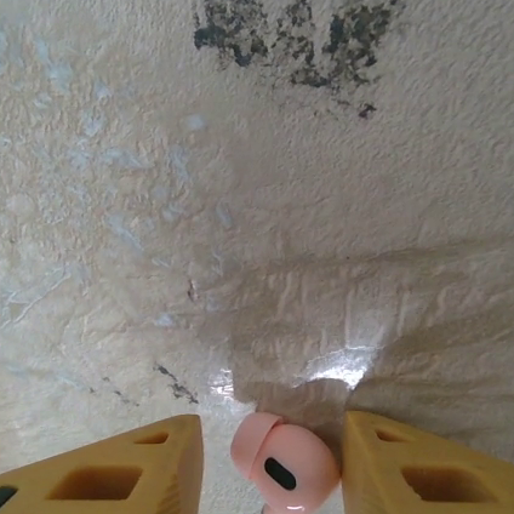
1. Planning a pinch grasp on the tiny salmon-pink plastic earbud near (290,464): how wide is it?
1.6 centimetres wide.
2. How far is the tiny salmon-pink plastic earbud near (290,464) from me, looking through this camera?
Roughly 8.8 centimetres.
